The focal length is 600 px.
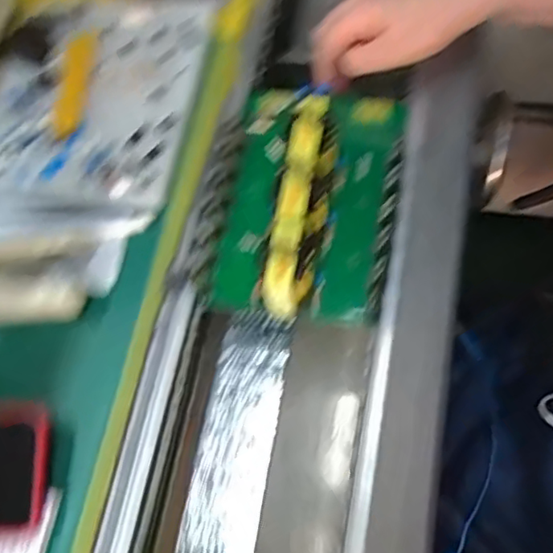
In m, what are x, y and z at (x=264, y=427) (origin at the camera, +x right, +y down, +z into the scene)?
(-0.010, 0.123, 0.478)

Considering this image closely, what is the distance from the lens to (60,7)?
50.6cm

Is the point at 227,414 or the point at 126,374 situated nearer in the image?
the point at 126,374

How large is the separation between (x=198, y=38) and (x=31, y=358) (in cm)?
27.6

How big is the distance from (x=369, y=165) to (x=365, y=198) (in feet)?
0.09

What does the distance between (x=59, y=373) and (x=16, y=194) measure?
0.489ft

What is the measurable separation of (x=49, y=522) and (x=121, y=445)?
0.197 ft

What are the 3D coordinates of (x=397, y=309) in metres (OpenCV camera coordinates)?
(0.076, 0.021, 0.376)

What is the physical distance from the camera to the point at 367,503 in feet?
1.10

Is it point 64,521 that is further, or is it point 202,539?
point 202,539

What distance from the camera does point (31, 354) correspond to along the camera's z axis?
1.268ft

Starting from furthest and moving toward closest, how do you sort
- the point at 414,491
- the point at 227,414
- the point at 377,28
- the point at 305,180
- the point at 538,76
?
the point at 538,76
the point at 227,414
the point at 377,28
the point at 305,180
the point at 414,491

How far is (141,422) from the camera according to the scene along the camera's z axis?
376mm

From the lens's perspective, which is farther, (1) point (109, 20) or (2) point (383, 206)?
(1) point (109, 20)

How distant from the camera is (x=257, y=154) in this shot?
1.473 ft

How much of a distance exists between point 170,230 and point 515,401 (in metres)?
0.31

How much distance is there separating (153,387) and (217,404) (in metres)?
0.10

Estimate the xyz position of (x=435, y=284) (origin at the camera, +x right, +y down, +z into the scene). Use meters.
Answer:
(0.101, 0.005, 0.381)

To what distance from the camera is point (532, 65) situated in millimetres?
668

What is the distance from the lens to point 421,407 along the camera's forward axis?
1.174ft

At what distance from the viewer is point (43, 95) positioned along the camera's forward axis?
0.47 meters

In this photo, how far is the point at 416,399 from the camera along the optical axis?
14.11 inches

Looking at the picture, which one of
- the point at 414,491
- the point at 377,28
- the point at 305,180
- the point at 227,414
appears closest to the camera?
the point at 414,491
